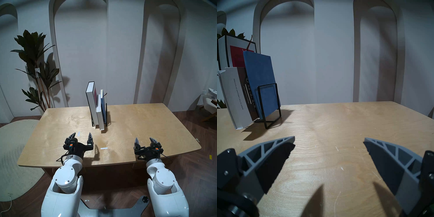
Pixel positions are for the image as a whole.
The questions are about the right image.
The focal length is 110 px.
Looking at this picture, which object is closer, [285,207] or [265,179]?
[265,179]

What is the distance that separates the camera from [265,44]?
4.502 ft

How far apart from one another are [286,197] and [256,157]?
0.113 metres

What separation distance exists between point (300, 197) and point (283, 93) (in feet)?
5.283

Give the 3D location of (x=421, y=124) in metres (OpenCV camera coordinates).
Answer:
(0.344, 0.057, 0.325)

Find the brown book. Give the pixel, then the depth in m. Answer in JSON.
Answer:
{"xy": [236, 94], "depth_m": 0.280}

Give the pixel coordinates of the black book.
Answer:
(223,51)

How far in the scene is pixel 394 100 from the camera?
1.704m

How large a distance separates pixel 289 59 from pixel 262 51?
1.347 ft

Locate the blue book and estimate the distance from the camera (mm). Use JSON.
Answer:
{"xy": [262, 78], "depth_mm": 369}

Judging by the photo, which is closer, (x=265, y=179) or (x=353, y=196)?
(x=265, y=179)

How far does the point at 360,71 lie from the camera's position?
1.569 metres

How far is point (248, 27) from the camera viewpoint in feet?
3.646

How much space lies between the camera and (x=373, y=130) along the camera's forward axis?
315 millimetres

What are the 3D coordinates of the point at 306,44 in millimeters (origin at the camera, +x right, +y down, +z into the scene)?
(-273, -884, 1409)

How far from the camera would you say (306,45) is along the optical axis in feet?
4.629

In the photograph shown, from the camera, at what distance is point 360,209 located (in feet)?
0.375

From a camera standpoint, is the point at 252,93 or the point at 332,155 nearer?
the point at 332,155

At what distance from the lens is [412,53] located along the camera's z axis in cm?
132.9

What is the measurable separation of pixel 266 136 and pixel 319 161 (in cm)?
18.7
